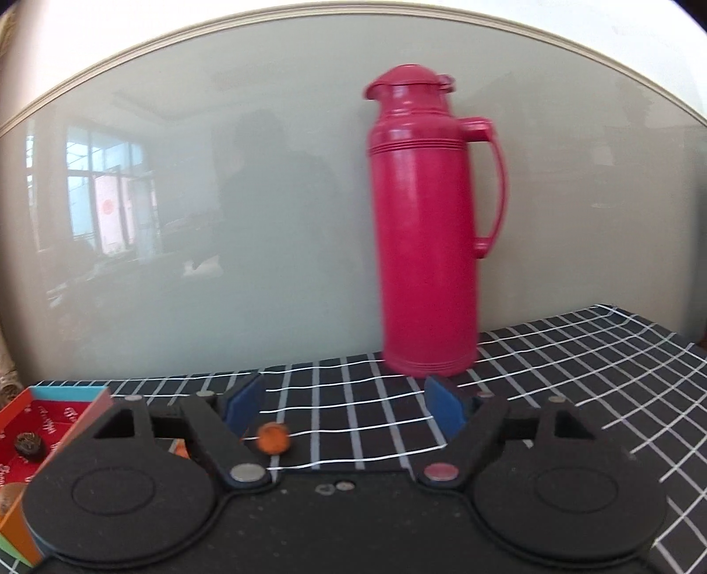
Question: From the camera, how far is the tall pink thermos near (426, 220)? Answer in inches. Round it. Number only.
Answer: 14

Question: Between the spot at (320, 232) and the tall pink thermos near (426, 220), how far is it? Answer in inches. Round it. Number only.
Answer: 6

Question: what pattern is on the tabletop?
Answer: It has a grid of pale lines on a dark background.

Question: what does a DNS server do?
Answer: translates domain names to IP addresses

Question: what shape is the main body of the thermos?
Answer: It's a tall, upright cylinder.

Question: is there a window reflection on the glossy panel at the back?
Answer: yes, on the left side

